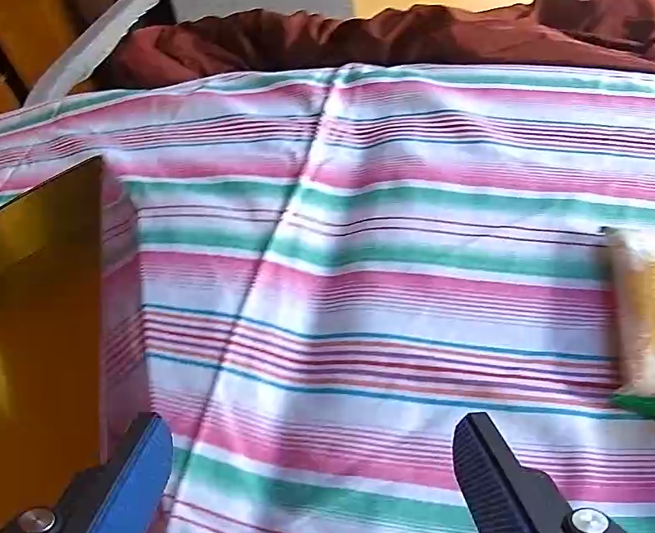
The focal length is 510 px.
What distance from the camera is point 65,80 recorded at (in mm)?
665

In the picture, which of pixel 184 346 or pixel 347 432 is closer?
pixel 347 432

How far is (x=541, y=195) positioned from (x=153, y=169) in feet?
0.94

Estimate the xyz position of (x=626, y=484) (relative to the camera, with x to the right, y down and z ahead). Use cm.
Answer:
(13.0, 9.2, 17.5)

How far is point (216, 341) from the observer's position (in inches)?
10.40

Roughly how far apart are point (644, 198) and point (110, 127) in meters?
0.46

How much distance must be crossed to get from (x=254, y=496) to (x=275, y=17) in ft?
1.57

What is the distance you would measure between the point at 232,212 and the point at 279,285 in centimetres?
7.2

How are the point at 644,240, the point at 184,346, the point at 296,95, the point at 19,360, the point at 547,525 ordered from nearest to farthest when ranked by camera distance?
the point at 547,525
the point at 644,240
the point at 184,346
the point at 19,360
the point at 296,95

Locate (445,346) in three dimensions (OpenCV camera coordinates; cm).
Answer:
(5.6, 3.8, 23.6)

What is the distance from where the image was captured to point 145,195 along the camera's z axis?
0.36 m

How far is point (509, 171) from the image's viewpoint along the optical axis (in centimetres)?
30.0

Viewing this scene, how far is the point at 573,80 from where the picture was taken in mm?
347

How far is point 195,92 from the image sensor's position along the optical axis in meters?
0.43

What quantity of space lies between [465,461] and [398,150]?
0.839ft

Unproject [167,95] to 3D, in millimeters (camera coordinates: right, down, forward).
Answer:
(-150, -162, 442)

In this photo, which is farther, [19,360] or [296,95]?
[296,95]

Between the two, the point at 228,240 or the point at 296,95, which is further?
the point at 296,95

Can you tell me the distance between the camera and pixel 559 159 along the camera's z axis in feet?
0.98

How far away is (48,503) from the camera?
0.736ft

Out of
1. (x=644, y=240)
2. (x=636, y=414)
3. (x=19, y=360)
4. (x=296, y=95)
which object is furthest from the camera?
(x=296, y=95)

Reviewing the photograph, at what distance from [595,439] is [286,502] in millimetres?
141

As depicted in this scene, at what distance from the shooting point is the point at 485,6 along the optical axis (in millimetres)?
790
